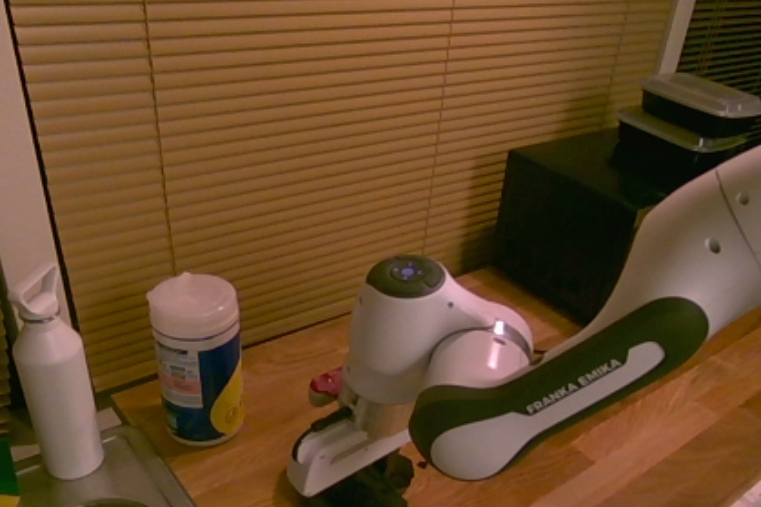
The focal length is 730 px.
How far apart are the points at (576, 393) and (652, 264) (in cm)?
11.3
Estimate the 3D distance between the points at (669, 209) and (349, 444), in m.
0.38
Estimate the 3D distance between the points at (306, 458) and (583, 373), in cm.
30.6
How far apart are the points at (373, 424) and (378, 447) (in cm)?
7.3
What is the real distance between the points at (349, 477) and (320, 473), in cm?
7.1
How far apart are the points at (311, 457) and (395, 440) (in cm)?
11.9
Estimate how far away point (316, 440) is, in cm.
72.0
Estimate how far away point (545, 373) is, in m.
0.56
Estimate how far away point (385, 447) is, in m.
0.80
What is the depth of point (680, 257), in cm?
53.2
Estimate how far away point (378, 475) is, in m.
0.88
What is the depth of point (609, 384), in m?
0.56
